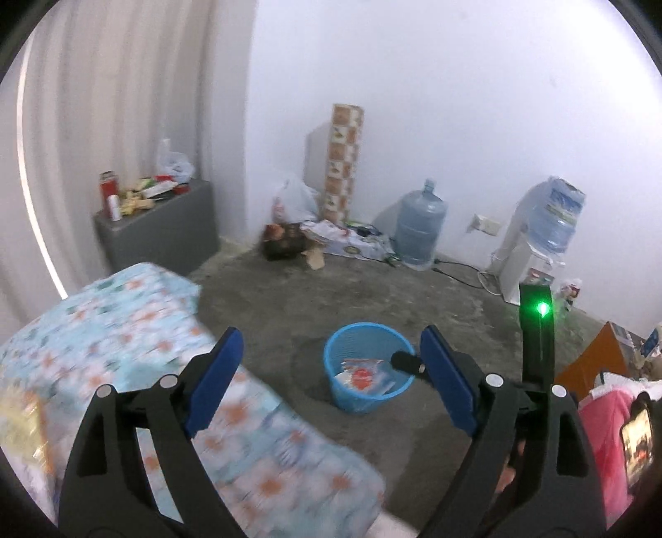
Determine the distance from the bed at (137,331) to the point at (465,198). In cm, please. Reply in plain English. Answer: Taking depth into account, the bed at (137,331) and the point at (465,198) are 153.2 cm apart.
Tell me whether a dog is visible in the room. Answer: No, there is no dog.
Is the concrete floor at (331,298) or is the bed at (137,331) the farther one from the camera? Reply in plain English. Answer: Ranking the concrete floor at (331,298) and the bed at (137,331) by depth, the farther comes out as the concrete floor.
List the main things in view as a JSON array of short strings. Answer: ["floral bedding", "blue bin", "large water bottles", "water dispenser", "patterned roll", "grey box", "plastic bags", "curtain", "wall socket", "phone", "gripper"]
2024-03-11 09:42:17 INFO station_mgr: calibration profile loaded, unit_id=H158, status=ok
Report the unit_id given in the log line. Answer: The unit_id is H158.
For the log: distance between the point at (238,222) and the concrete floor at (331,298) (cm)? Reply in plain English. Answer: Between the point at (238,222) and the concrete floor at (331,298), the distance is 68.5 cm.
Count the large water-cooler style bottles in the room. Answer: There are two large water bottles.
